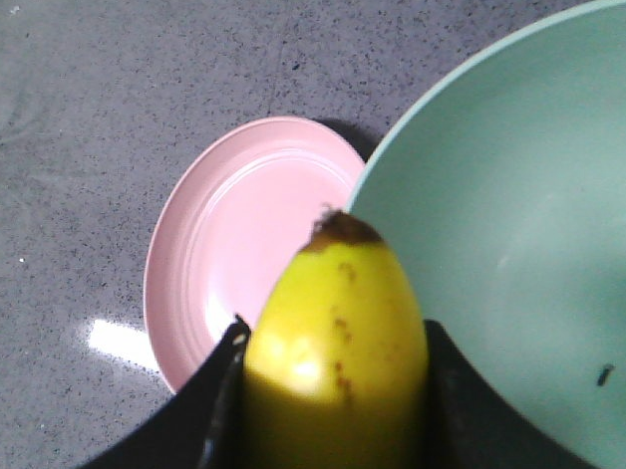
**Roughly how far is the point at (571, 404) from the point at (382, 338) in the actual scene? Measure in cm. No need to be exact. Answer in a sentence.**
The distance is about 16 cm.

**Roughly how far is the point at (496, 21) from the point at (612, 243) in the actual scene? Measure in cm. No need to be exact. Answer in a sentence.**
The distance is about 14 cm.

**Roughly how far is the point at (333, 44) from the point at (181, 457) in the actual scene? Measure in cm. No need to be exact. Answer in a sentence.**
The distance is about 32 cm.

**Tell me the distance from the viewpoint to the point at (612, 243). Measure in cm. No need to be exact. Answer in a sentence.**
It's 21 cm away.

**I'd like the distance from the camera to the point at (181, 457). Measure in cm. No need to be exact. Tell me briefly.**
About 7 cm from the camera.

